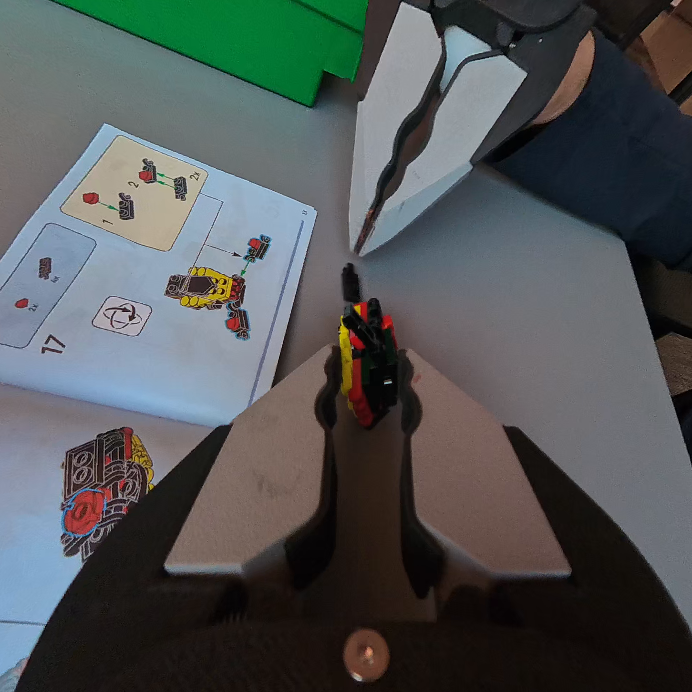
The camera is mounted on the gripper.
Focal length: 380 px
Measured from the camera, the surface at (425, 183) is 18.2 cm away.
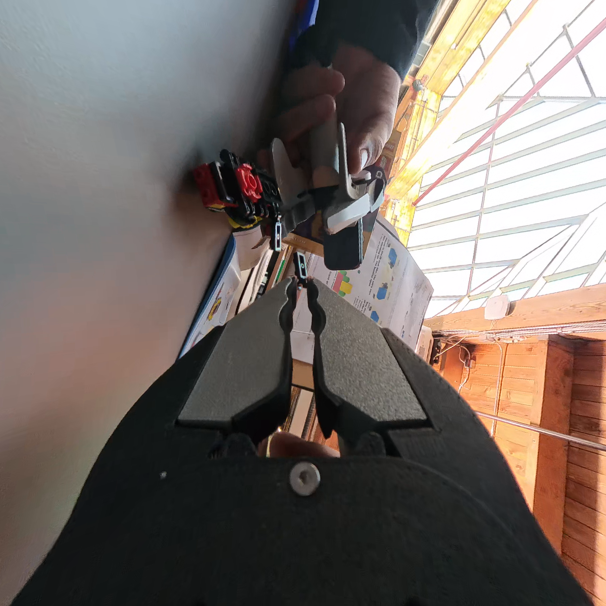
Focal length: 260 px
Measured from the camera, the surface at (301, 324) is 39.2 cm away.
